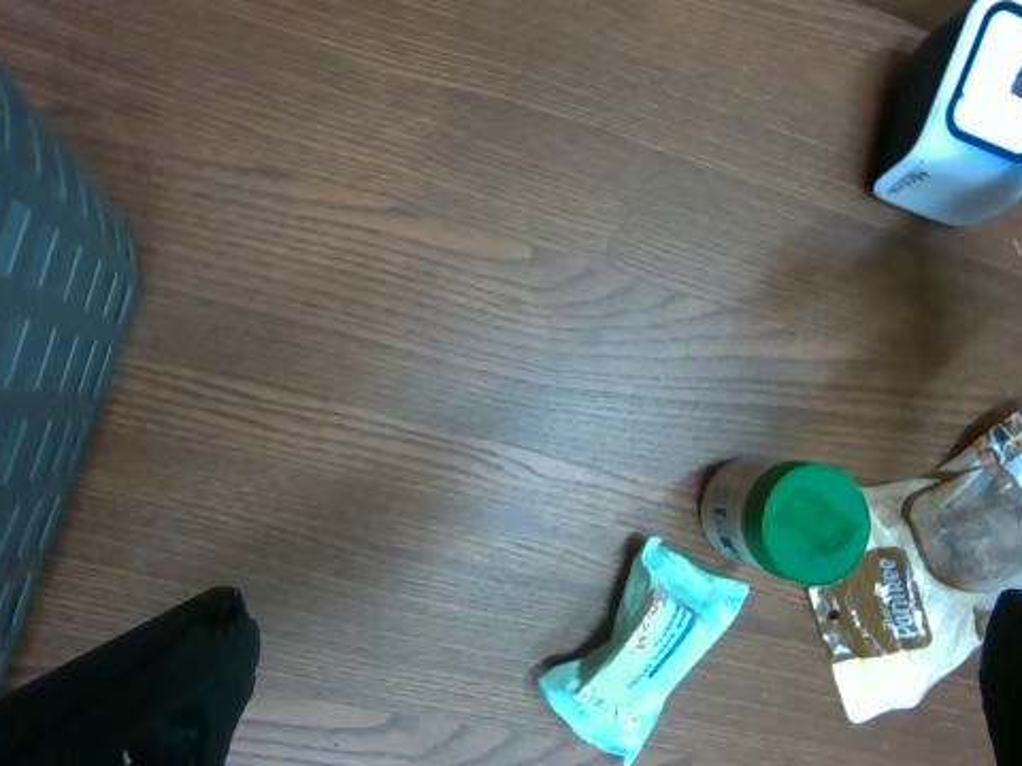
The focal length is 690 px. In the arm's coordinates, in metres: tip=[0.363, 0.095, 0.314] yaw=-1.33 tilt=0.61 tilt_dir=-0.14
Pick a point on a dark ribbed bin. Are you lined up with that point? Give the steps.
Dark ribbed bin: at (24, 290)
Spot straight below the gripper: (450, 495)
Error right in the image ≈ -0.164 m
Error up in the image ≈ 0.082 m
Image right, in the arm's axes = (cos(yaw), sin(yaw)) = (cos(-1.33), sin(-1.33)) = (0.238, -0.971)
Image up, in the arm's axes = (-sin(yaw), cos(yaw)) = (0.971, 0.238)
Move = error right × image right + error up × image up = -0.164 × (0.238, -0.971) + 0.082 × (0.971, 0.238) = (0.041, 0.179) m
New position = tip + move = (0.363, 0.095) + (0.041, 0.179) = (0.404, 0.274) m
Distance to move = √(0.041² + 0.179²) = 0.184 m
Lined up (within 0.02 m)? 0.184 ≥ 0.02, so no
